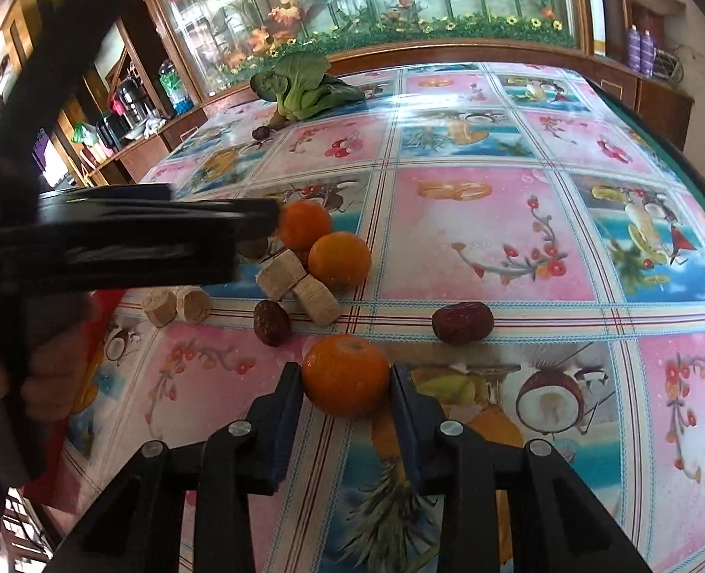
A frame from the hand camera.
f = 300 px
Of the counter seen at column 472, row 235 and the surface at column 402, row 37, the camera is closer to the counter seen at column 472, row 235.
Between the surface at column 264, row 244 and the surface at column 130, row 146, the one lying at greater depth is the surface at column 130, row 146.
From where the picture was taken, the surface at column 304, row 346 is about 14.5 centimetres away.
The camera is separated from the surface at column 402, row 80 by 38.0 centimetres.
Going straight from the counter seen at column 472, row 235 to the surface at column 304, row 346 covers 11.2 centimetres.
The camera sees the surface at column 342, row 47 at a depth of 92.0 centimetres.
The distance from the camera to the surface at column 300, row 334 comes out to 15.1 centimetres.
